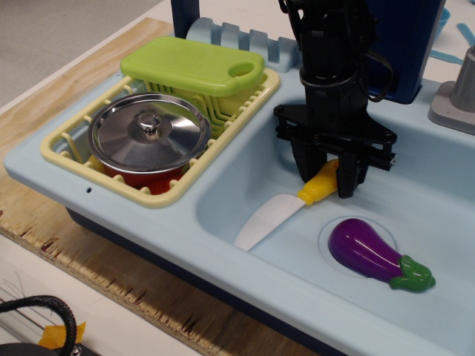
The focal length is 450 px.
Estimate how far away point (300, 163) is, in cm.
38.0
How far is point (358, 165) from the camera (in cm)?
34.1
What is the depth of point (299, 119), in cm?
35.7
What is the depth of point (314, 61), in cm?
30.5
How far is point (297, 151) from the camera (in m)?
0.372
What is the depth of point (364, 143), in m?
0.339
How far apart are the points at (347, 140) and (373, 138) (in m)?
0.032
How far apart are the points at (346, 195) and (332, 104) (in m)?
0.089
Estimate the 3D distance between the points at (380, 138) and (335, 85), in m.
0.055
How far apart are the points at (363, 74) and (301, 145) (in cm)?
7.2
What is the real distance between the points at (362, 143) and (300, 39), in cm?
9.0
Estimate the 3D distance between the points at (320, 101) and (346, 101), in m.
0.019
